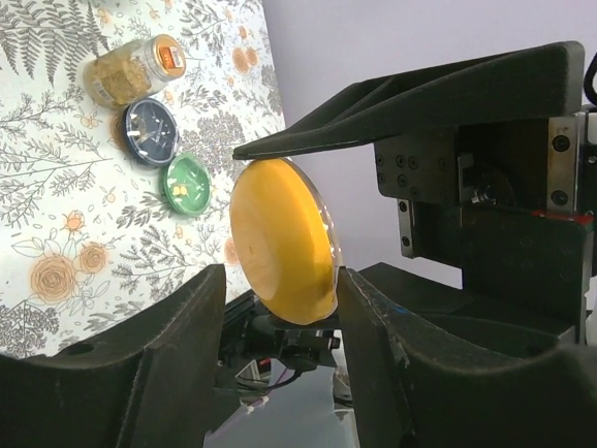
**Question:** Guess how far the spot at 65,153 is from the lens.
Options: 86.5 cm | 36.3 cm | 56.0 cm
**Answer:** 36.3 cm

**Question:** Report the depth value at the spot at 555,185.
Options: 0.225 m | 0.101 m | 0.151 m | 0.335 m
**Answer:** 0.151 m

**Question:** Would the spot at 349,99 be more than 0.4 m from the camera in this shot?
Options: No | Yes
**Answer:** No

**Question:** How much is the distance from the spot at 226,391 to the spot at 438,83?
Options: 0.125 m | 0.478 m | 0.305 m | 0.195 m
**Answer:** 0.478 m

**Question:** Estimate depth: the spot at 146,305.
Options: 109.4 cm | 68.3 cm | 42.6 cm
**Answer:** 42.6 cm

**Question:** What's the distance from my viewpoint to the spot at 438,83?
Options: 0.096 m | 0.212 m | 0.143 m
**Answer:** 0.143 m

